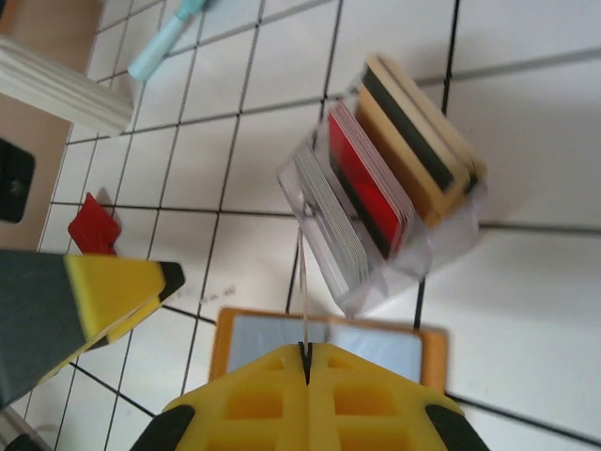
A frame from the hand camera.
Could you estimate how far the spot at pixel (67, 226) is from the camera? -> 54.0 centimeters.
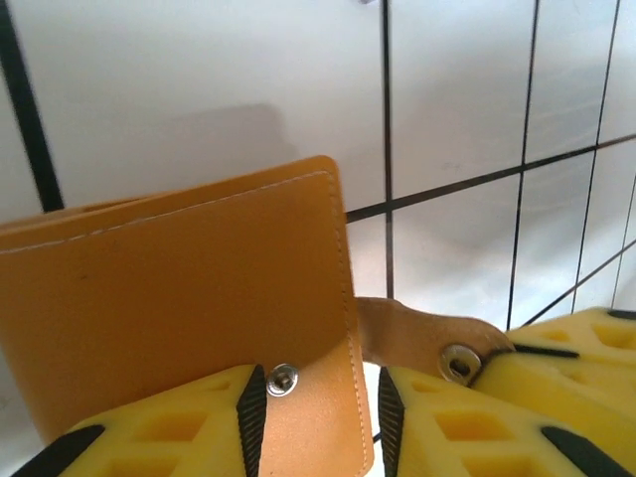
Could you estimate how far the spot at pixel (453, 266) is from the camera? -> 17.8 centimeters.
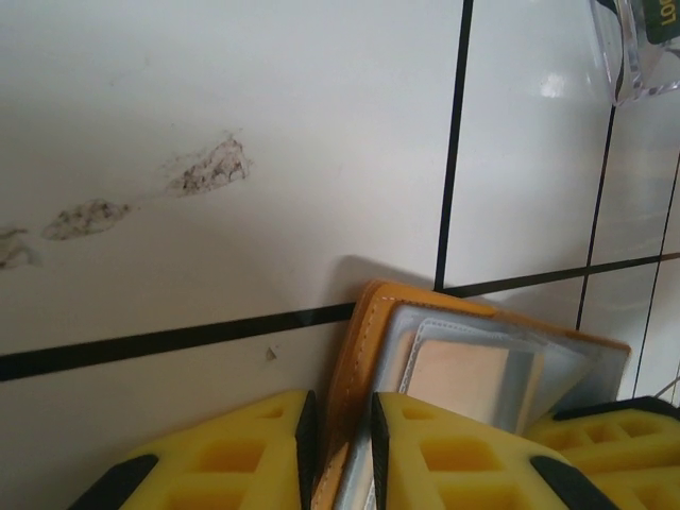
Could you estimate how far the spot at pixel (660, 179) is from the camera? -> 21.7 centimeters.
